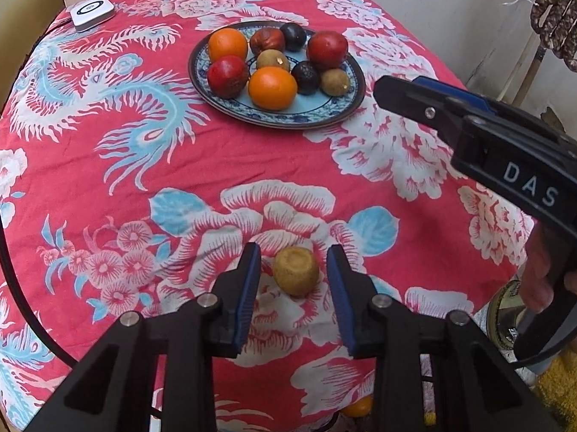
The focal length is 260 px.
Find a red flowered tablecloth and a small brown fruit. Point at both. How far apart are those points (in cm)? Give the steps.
Red flowered tablecloth: pixel (89, 157), depth ~ 14.2 cm
Small brown fruit: pixel (296, 271), depth ~ 11.9 cm
Offset in the image plane ~ 15.5 cm
Depth offset = 14.2 - 11.9 = 2.3 cm
Total distance = sqrt(offset in the image plane**2 + depth offset**2) = sqrt(15.5**2 + 2.3**2) = 15.7 cm
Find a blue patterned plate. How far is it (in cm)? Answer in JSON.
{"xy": [332, 114], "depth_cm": 18.9}
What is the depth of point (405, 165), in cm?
19.1
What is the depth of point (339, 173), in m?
0.17
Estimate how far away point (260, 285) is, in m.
0.13
